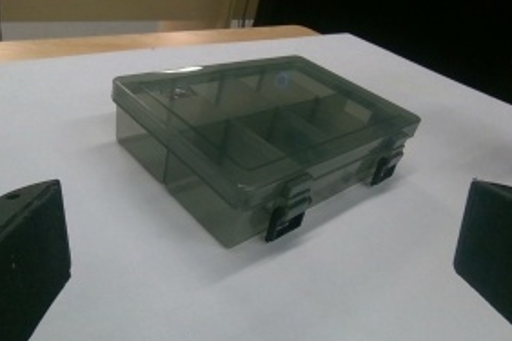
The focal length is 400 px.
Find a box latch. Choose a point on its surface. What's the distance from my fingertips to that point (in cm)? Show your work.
Where the fingertips would meet: pixel (254, 194), depth ≈ 11.2 cm
Box latch: pixel (287, 214), depth ≈ 21.9 cm
Ahead = object depth − fingertip depth = 21.9 − 11.2 = 10.7 cm
Right of the fingertips ≈ 2.8 cm
Down from the fingertips ≈ 1.3 cm
Distance = √(ahead² + right² + down²) = √(10.7² + 2.8² + 1.3²) = 11.1 cm
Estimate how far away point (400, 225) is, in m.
0.27
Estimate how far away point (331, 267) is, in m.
0.23
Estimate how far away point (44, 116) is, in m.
0.29
